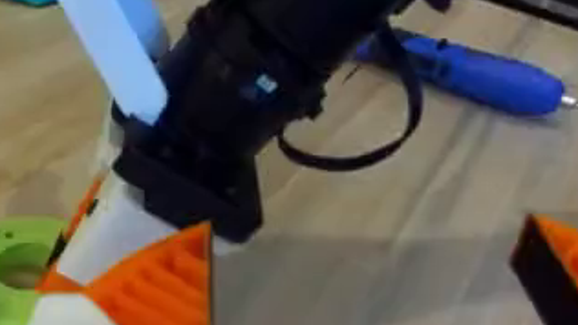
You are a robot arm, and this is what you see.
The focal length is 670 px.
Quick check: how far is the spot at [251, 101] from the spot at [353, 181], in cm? Approx. 26.8 cm.
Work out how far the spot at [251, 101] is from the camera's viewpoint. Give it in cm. Approx. 25.7 cm.
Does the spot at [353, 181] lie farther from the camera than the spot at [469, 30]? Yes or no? No.
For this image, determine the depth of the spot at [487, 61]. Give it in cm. Approx. 64.9 cm.
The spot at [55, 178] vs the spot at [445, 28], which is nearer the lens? The spot at [55, 178].
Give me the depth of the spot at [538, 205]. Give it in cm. Approx. 54.1 cm.
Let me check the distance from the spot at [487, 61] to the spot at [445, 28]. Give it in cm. Approx. 18.0 cm.
